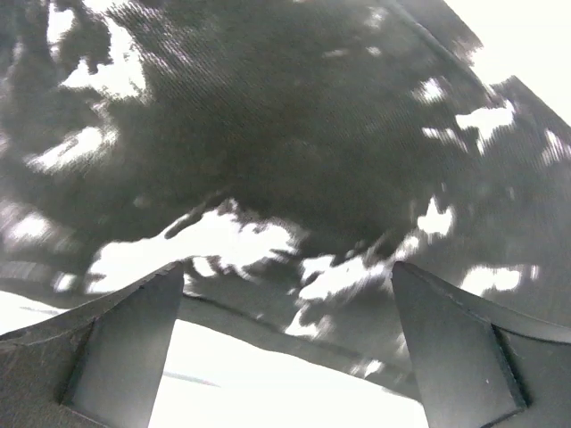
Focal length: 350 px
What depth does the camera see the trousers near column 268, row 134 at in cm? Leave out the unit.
13.0
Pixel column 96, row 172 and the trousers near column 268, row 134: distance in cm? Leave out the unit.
6.9
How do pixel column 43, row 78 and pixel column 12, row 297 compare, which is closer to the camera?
pixel column 43, row 78
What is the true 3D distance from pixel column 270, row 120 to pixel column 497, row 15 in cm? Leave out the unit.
8.1
